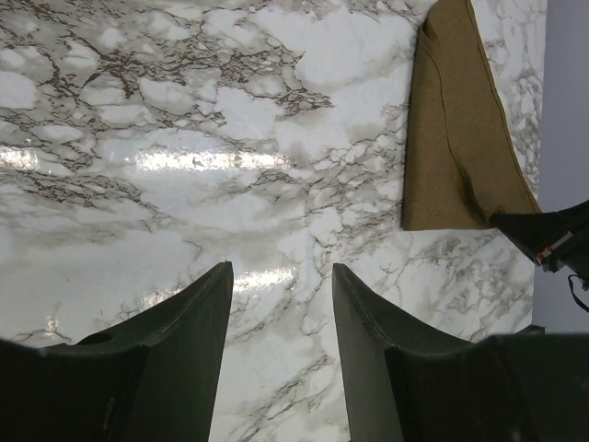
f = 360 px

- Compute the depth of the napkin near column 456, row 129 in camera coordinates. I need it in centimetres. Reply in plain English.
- Depth: 49.8 cm.
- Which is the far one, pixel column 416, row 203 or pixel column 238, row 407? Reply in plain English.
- Pixel column 416, row 203 is the farther one.
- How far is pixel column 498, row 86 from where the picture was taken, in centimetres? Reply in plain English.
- It's 57.2 cm away.
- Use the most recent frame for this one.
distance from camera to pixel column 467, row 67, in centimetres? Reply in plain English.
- 50.7 cm, roughly.
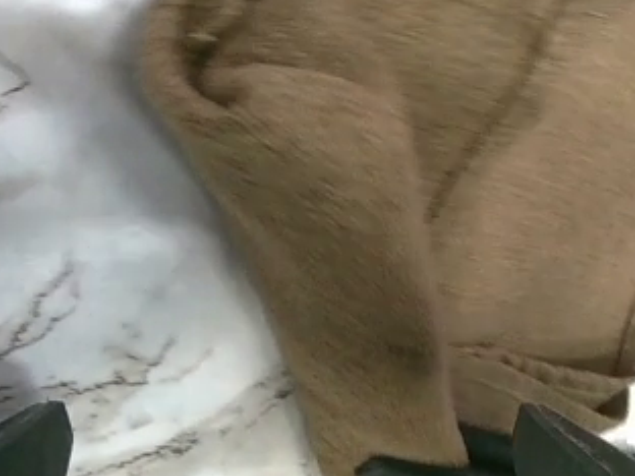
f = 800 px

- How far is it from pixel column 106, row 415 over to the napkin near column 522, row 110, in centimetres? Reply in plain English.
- approx 12.7 cm
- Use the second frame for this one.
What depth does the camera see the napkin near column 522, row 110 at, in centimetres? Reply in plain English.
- 20.8 cm.
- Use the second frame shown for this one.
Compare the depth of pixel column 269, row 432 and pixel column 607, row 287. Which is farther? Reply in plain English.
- The farther one is pixel column 607, row 287.
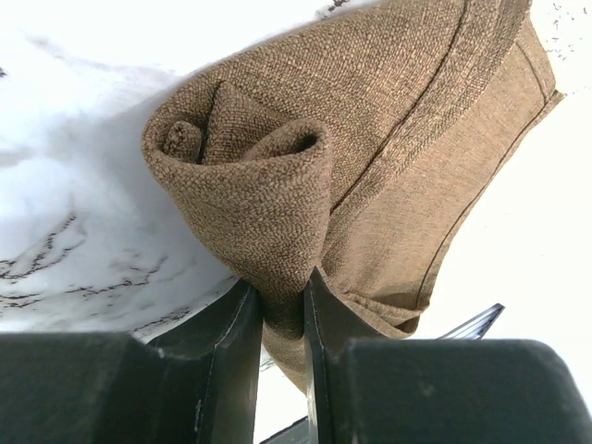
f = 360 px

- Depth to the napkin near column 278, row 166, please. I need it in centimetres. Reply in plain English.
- About 8.7 cm.
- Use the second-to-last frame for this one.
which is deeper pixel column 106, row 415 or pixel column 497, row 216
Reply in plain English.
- Pixel column 497, row 216 is farther.
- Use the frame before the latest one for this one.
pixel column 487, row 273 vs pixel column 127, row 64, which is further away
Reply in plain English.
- Pixel column 487, row 273, it's more distant.
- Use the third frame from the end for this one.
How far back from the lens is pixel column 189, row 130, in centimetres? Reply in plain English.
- Approximately 27.5 cm.
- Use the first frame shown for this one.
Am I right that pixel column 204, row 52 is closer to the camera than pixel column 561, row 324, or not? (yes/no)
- yes
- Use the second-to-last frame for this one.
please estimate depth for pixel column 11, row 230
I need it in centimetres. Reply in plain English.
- About 13.6 cm.
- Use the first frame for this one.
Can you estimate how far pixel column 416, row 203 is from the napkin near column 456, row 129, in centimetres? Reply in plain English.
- 15.3 cm or so.
